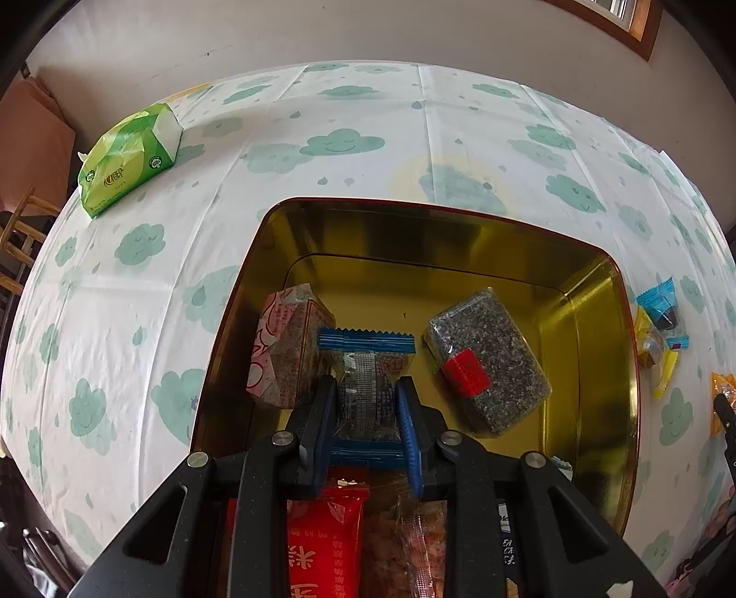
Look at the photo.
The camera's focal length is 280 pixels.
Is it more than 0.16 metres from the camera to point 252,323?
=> no
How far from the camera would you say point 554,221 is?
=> 0.172 metres
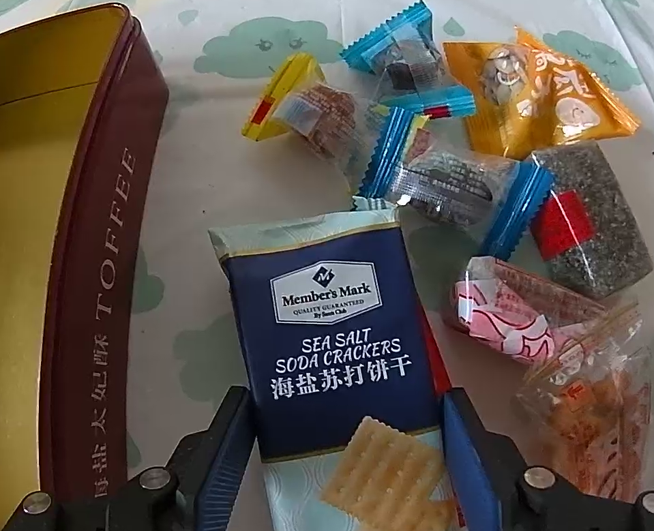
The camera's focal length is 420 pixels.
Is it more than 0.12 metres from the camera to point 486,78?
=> yes
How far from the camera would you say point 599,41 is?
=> 0.191 metres
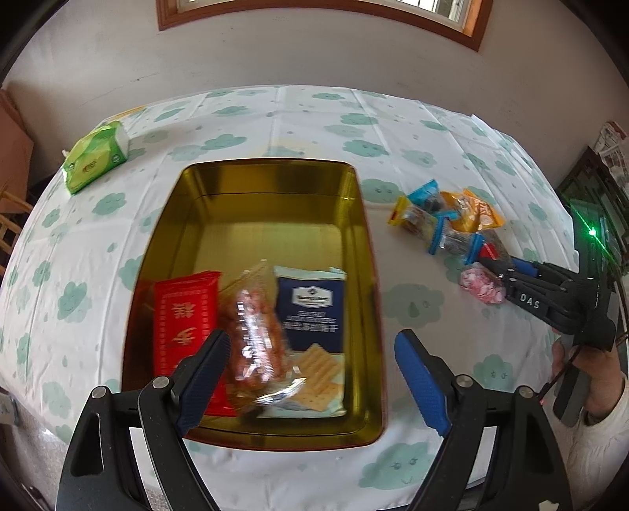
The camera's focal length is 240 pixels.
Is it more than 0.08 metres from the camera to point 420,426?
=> yes
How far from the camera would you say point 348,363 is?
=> 0.180 metres
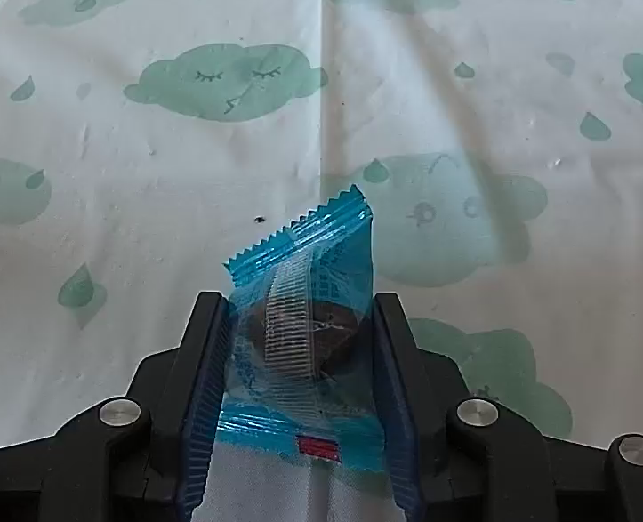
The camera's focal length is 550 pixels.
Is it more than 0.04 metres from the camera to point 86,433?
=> yes
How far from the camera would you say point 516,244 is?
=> 0.144 metres
